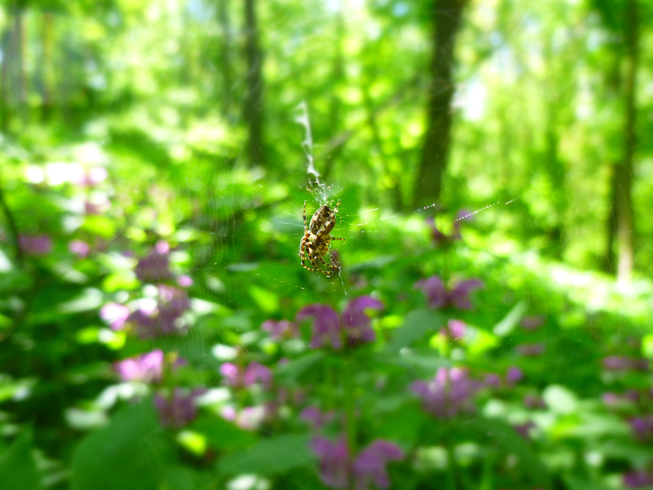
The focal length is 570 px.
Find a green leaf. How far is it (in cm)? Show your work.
Location: (269, 456)
Endpoints: (218, 467), (309, 449)
Span in the image = √((309 - 218)² + (467 - 449)²) = 93 px
Actual span ≈ 6.4 cm
Distance = focal length · actual span / span in the image = 570 · 6.4 / 93 = 39.2 cm
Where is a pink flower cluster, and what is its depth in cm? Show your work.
Location: (341, 323)
Endpoints: (298, 321), (383, 308)
Span in the image = √((383 - 298)² + (321 - 308)²) = 86 px
Actual span ≈ 4.7 cm
Distance = focal length · actual span / span in the image = 570 · 4.7 / 86 = 31.2 cm
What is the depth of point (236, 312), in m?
0.390
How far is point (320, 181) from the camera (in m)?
0.333
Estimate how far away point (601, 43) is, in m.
0.575
